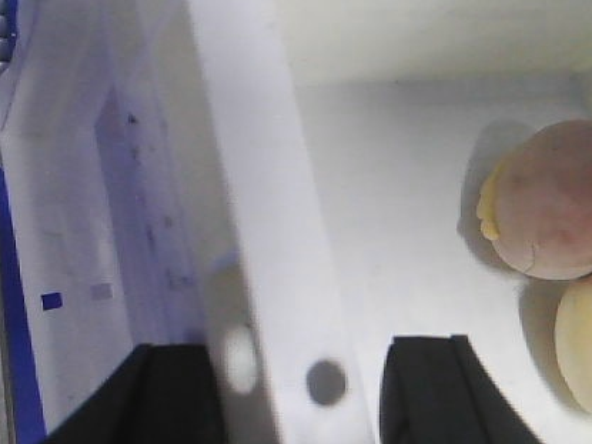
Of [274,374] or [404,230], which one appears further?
[404,230]

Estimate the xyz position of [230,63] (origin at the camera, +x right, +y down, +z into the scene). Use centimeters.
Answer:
(-0.9, -2.2, 9.9)

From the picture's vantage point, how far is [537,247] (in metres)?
0.344

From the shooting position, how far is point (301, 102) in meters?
0.372

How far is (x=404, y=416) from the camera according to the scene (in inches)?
3.47

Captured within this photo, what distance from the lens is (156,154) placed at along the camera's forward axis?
12.2 cm

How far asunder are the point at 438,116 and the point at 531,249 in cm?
9.5

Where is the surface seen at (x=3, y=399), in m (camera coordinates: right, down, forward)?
(-0.130, 0.079, 0.317)

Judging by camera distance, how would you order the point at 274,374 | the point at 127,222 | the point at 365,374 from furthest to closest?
1. the point at 365,374
2. the point at 127,222
3. the point at 274,374

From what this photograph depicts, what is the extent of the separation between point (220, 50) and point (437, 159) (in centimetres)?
30.4

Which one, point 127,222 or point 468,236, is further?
point 468,236

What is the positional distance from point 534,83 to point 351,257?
180 millimetres

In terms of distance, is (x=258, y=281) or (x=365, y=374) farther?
(x=365, y=374)

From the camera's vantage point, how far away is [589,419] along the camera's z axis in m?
0.381

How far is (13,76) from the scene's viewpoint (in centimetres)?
25.9

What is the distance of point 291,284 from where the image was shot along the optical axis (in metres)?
0.092

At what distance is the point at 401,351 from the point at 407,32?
0.873ft

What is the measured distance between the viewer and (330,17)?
0.303m

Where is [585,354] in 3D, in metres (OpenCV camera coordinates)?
(0.141, 0.065, 0.344)

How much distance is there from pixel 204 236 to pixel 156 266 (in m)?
0.027

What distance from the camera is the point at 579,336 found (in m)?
0.348

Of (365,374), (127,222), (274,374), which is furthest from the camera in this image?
(365,374)
